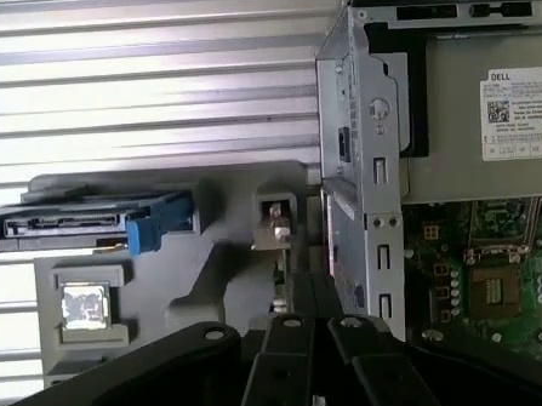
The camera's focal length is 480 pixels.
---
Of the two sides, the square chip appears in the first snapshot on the left.
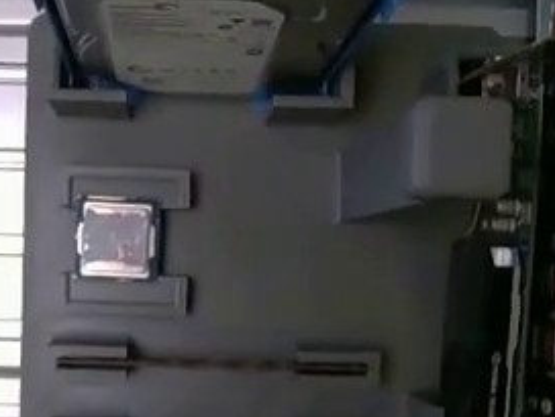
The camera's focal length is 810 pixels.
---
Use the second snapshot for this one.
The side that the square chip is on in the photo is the left.
